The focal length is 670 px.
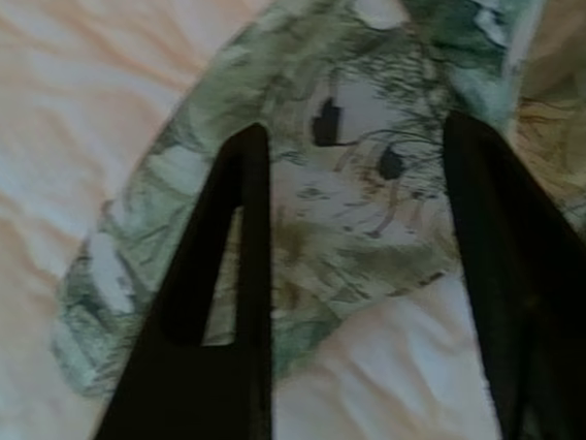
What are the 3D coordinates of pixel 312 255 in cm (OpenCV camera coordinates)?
(0.9, 1.6, 31.6)

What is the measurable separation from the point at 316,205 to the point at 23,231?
0.24 m

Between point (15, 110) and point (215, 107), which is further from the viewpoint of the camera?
point (15, 110)

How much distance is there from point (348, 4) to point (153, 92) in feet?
1.07

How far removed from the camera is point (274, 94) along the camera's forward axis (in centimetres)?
23.1

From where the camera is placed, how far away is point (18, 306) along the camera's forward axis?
1.352 feet

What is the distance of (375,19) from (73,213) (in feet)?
0.98

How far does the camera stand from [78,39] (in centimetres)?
51.8

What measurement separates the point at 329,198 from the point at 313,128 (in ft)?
0.14

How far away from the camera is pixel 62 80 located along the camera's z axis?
0.50m

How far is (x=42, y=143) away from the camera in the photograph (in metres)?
0.47

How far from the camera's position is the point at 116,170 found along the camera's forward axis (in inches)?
18.69

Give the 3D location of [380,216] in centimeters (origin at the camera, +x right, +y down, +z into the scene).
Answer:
(3.9, -0.3, 29.8)

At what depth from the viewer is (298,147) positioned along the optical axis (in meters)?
0.25

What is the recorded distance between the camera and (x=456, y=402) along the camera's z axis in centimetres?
47.0

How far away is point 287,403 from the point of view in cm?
43.3

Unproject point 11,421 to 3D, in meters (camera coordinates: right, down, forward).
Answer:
(-0.159, 0.113, 0.381)

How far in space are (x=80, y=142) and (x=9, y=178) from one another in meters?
0.06
